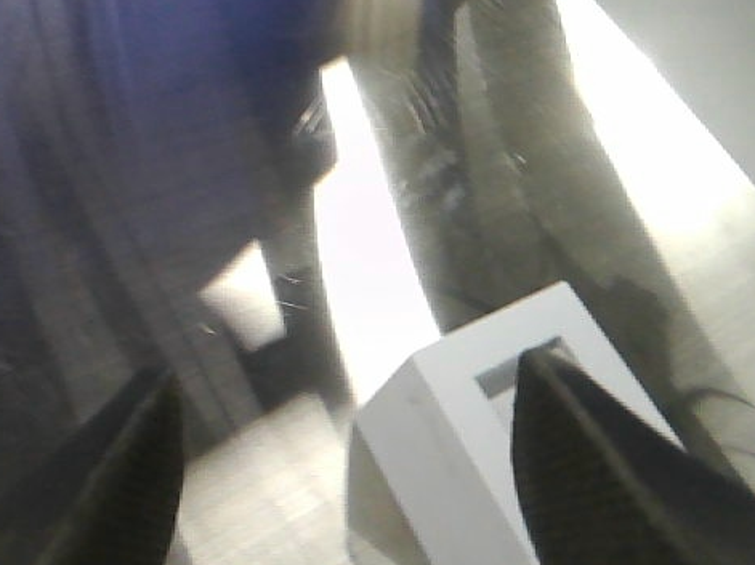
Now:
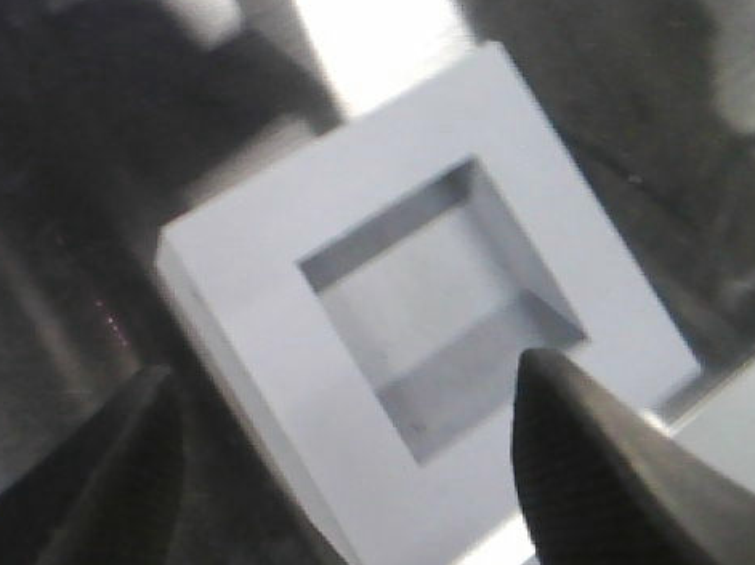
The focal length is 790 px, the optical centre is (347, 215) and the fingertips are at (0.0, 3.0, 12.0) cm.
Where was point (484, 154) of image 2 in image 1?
[564, 334]
